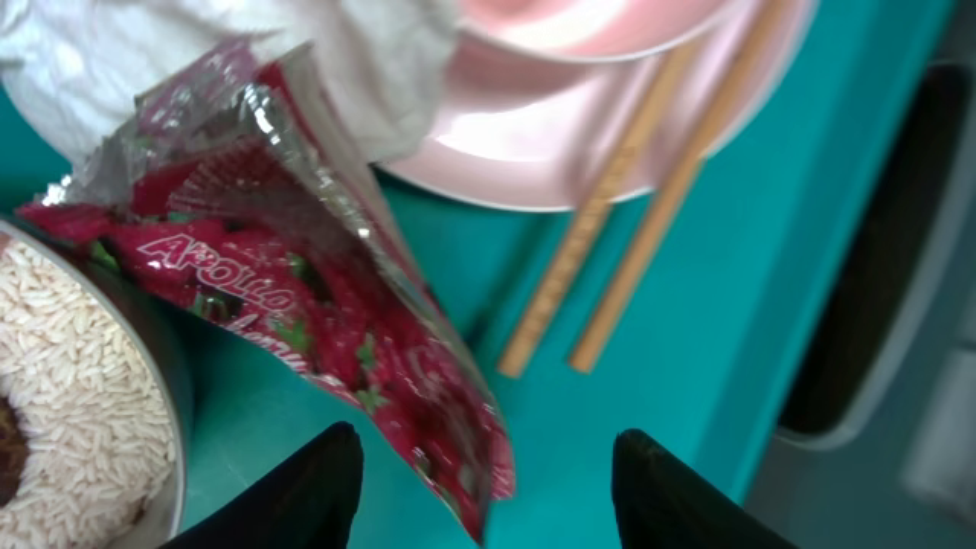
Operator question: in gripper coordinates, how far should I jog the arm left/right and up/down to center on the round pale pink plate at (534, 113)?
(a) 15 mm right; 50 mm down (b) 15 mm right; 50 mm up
b
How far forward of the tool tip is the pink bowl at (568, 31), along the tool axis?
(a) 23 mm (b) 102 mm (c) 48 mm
b
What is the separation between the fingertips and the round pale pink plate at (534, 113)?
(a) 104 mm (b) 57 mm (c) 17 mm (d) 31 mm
a
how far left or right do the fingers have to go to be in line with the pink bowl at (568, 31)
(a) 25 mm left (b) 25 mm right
b
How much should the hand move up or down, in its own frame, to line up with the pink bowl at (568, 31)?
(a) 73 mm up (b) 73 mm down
a
